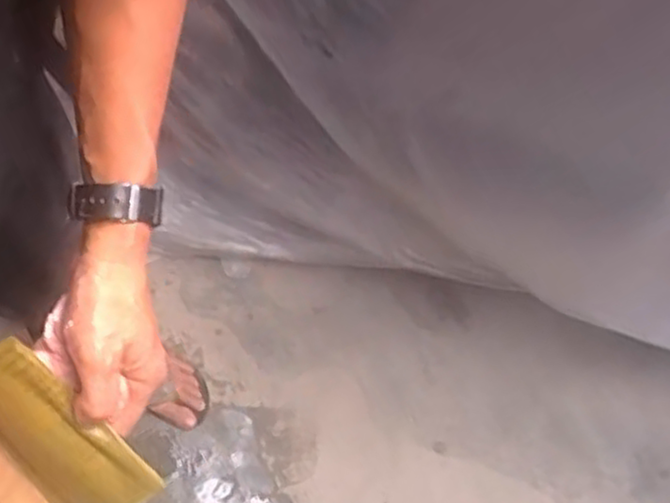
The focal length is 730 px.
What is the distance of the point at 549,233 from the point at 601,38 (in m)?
0.302

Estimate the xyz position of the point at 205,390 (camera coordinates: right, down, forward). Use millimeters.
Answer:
(-231, 246, 1271)

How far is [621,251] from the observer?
0.874 m

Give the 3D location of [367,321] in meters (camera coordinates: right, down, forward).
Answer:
(0.052, 0.130, 1.384)

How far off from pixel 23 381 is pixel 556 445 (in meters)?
1.135

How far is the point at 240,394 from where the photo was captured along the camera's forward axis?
1.288 metres

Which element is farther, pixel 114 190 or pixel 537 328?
pixel 537 328

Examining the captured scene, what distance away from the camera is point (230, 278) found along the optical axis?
1343 millimetres

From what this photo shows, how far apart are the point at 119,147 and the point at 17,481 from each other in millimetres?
247

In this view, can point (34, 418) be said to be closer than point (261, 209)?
Yes

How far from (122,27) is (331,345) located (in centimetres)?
100.7

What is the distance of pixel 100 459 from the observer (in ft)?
1.488

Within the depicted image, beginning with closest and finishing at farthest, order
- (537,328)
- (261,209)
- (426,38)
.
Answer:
(426,38) → (261,209) → (537,328)

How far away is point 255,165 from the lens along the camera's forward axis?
1107mm

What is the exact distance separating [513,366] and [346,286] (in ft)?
1.065

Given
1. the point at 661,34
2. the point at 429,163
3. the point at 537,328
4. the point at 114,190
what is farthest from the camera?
the point at 537,328

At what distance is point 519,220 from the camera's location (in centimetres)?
96.0

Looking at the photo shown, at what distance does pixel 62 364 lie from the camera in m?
0.437

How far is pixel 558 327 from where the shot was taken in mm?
1402

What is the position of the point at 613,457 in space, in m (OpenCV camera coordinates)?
(0.469, 0.359, 1.378)

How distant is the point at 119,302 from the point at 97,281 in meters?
0.019

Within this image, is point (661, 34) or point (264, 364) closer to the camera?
point (661, 34)

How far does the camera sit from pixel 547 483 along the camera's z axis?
4.416 feet
